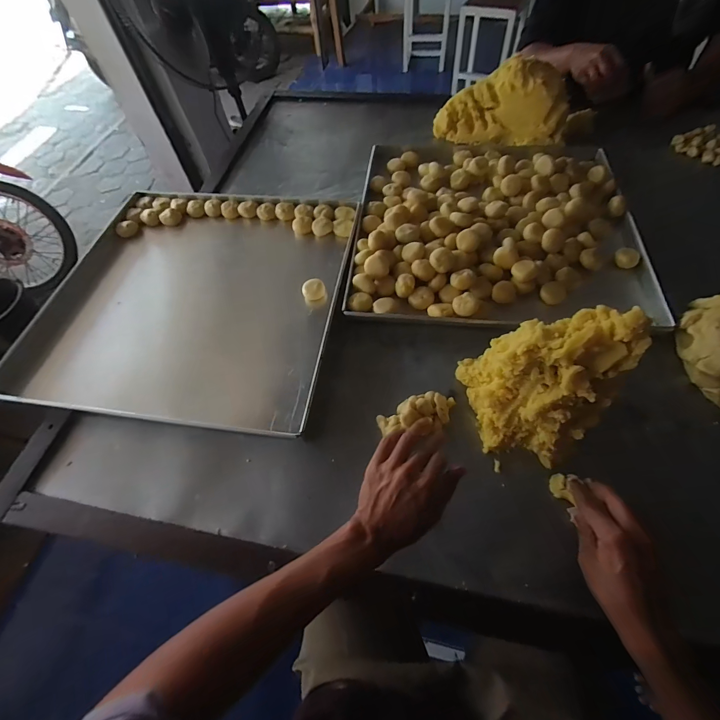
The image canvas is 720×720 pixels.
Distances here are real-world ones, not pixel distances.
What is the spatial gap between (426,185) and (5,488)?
87.8 cm

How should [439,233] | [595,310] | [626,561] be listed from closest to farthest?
[626,561] → [595,310] → [439,233]

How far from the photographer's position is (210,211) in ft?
2.568

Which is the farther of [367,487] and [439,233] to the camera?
[439,233]

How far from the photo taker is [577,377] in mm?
401

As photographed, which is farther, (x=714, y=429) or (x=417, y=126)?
(x=417, y=126)

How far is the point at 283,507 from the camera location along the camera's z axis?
47.2cm

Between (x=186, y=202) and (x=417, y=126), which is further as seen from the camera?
(x=417, y=126)

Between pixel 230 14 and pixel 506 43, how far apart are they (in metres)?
1.511

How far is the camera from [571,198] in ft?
2.283

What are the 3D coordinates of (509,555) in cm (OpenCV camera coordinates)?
(17.4, 22.8, 41.9)

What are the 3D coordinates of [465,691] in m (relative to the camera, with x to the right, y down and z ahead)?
(0.132, 0.412, 0.444)

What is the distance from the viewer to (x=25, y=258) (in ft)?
5.829

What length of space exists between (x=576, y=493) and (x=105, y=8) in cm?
186.5

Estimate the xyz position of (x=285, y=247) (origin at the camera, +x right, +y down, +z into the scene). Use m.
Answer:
(-0.160, -0.243, 0.791)

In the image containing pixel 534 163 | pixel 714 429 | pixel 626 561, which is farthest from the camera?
pixel 534 163

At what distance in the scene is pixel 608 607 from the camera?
34.7 cm

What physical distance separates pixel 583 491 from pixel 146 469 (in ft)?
1.890

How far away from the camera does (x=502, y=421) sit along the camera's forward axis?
475mm

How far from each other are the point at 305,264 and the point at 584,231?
544 millimetres

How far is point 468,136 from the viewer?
2.883 ft

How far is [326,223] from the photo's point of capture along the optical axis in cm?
72.1

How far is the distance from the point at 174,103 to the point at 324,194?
42.06 inches
